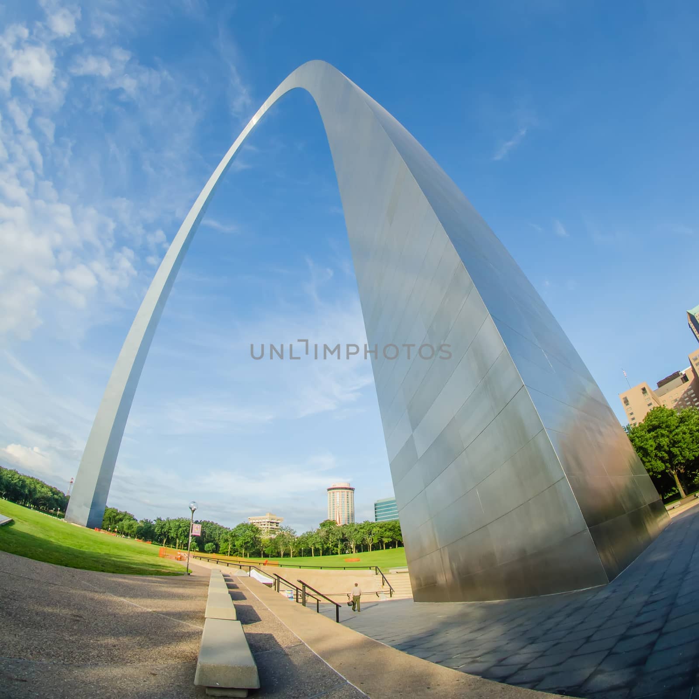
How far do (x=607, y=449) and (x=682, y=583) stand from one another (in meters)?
4.64

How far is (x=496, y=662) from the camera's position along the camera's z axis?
3.46 meters

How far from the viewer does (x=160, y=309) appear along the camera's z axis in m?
36.9

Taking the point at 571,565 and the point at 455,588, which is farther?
the point at 455,588

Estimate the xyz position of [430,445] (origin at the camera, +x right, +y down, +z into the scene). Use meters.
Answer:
(1.92, 2.26, 9.18)

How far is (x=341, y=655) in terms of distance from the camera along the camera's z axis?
4367 millimetres

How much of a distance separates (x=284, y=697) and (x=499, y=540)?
4.59m

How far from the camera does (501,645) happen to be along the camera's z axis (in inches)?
156

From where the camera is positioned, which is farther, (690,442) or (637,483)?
(690,442)

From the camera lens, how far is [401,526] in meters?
11.5

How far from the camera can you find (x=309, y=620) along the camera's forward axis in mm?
7094

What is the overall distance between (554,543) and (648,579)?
3.71ft

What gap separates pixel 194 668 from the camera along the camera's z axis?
12.9 feet

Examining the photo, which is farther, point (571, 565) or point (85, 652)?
point (571, 565)

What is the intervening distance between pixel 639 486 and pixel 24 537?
18.2m

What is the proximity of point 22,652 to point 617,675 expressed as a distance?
5.05 metres

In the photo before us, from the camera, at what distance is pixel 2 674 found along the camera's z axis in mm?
3092

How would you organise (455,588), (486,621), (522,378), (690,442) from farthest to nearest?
(690,442), (455,588), (522,378), (486,621)

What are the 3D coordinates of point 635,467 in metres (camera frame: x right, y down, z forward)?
(7.38, 3.04, 10.05)

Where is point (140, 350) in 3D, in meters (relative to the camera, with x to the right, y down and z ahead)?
(-18.93, 0.06, 35.34)

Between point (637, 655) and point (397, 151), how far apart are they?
1151 cm

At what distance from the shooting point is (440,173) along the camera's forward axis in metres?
14.9

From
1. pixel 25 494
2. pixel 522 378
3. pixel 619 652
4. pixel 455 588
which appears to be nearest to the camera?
pixel 619 652
